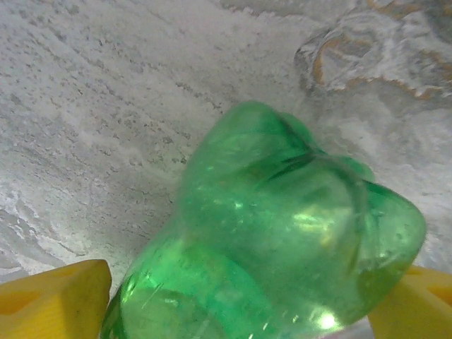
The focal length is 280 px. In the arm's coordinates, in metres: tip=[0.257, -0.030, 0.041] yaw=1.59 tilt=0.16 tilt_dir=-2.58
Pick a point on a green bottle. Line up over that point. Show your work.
Green bottle: pixel (282, 232)
Spot straight below the gripper: (233, 274)
Gap right in the image ~ 0.013 m
Gap up in the image ~ 0.027 m
Image right, in the arm's axes = (cos(yaw), sin(yaw)) = (cos(1.59), sin(1.59)) = (-0.019, 1.000)
Image up, in the arm's axes = (-sin(yaw), cos(yaw)) = (-1.000, -0.019)
Move = gap right * image right + gap up * image up = 0.013 * (-0.019, 1.000) + 0.027 * (-1.000, -0.019) = (-0.027, 0.012) m
Goal = tip + move = (0.257, -0.030) + (-0.027, 0.012) = (0.230, -0.018) m
Distance to move = sqrt((-0.027)**2 + 0.012**2) = 0.030 m
Lined up to begin with (within 0.02 m)? 0.030 >= 0.02, so no
